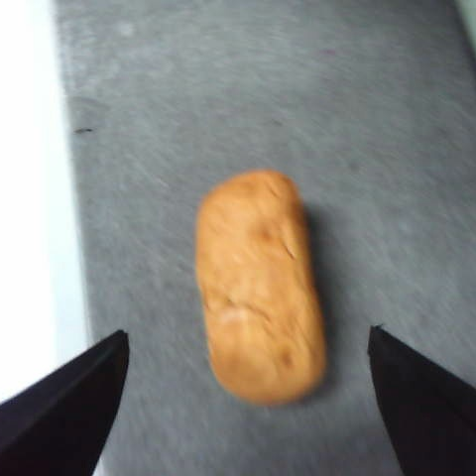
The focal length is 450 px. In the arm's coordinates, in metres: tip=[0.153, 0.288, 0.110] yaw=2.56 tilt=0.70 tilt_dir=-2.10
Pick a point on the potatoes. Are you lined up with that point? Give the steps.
Potatoes: at (261, 284)
Where the gripper would land if it went straight down: (254, 355)
Offset right in the image ≈ 0.002 m
Offset up in the image ≈ 0.026 m
Image right, in the arm's axes = (cos(yaw), sin(yaw)) = (cos(2.56), sin(2.56)) = (-0.836, 0.549)
Image up, in the arm's axes = (-sin(yaw), cos(yaw)) = (-0.549, -0.836)
Move = offset right · image right + offset up · image up = 0.002 · (-0.836, 0.549) + 0.026 · (-0.549, -0.836) = (-0.016, -0.021) m
Goal = tip + move = (0.153, 0.288) + (-0.016, -0.021) = (0.137, 0.267) m
Distance to move = √((-0.016)² + (-0.021)²) = 0.026 m
Lined up (within 0.02 m)? 0.026 ≥ 0.02, so no
